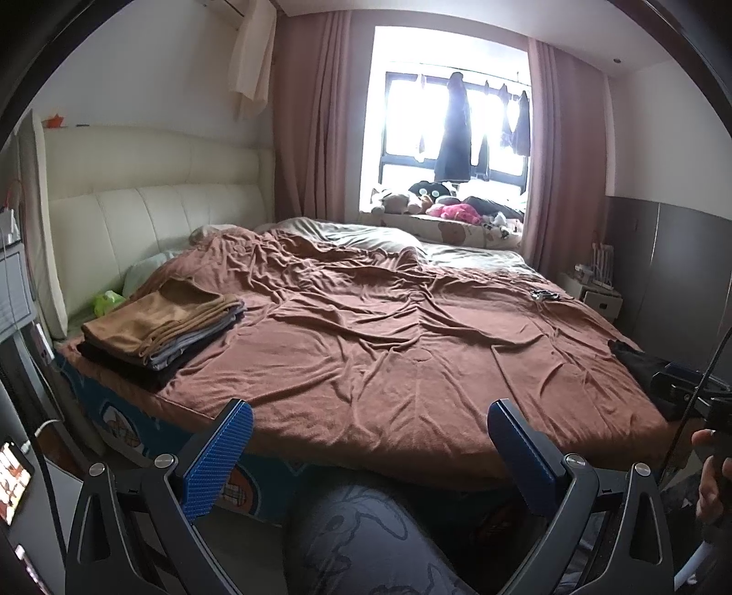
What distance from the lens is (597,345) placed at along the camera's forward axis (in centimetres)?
62.6

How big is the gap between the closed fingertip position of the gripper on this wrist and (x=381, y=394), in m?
0.32

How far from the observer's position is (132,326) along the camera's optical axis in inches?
16.06

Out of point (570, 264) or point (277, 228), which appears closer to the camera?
point (277, 228)

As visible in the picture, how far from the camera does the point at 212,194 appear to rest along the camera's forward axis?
3.823ft

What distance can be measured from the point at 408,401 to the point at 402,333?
25.1 cm

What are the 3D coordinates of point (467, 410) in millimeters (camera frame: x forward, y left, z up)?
(402, -156, -145)

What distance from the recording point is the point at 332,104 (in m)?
1.46

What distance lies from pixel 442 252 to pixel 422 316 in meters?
0.91

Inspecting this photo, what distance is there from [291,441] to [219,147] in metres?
1.54

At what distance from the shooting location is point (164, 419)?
0.34 m

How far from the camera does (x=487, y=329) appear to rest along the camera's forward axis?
698 millimetres

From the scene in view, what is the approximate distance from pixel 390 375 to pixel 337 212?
1595mm

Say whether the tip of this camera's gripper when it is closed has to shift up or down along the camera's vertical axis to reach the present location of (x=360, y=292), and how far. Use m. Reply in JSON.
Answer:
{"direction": "up", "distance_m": 0.113}

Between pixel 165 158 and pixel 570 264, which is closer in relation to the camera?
pixel 165 158

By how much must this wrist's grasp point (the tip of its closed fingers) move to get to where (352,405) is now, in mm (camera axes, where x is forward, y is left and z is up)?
(267, 22, -94)

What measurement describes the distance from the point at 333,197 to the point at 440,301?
4.136ft

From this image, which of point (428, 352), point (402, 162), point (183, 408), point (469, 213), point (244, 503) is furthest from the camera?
point (402, 162)

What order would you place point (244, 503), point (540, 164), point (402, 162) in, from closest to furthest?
point (244, 503) → point (540, 164) → point (402, 162)

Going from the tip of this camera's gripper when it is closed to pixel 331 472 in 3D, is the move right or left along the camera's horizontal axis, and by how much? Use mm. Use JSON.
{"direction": "left", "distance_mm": 47}

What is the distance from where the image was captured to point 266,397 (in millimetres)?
392

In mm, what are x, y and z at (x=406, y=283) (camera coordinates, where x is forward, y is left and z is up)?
(966, -134, 116)

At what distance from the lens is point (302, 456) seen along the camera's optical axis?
33.3 centimetres

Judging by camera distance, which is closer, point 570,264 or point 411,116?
point 570,264

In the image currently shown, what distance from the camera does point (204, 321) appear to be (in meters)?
0.49

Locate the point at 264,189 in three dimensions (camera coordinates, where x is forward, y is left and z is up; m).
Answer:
(1.675, 0.695, 0.859)

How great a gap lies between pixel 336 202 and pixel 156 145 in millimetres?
1238
